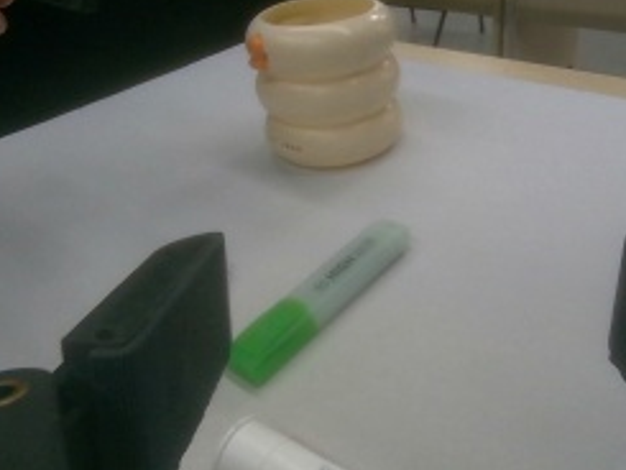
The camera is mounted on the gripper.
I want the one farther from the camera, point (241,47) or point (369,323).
Point (241,47) is the farther one.
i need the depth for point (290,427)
Close to 22.6 centimeters.
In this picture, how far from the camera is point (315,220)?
I'd estimate 34.4 centimeters.
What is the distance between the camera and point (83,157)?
Its depth is about 46.3 centimeters.
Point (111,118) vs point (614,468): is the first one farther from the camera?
yes
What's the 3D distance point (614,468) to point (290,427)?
12.2 centimeters
